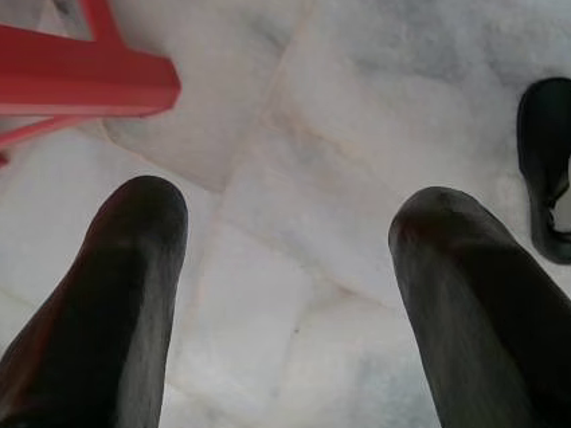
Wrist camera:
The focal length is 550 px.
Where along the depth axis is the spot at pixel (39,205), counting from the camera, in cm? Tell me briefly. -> Roughly 73.2 centimeters.
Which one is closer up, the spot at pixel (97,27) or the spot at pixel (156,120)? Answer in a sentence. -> The spot at pixel (97,27) is nearer.
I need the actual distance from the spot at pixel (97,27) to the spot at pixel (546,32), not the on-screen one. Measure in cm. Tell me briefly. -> Estimated: 45.8 centimeters.
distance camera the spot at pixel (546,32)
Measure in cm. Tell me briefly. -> Roughly 55.4 centimeters.
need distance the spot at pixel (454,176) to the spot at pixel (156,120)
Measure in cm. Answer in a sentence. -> The distance is about 35.9 centimeters.
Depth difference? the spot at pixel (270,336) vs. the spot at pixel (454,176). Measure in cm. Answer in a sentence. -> The gap is 9.2 centimeters.
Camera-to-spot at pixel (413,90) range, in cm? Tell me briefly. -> Somewhere near 59.3 centimeters.
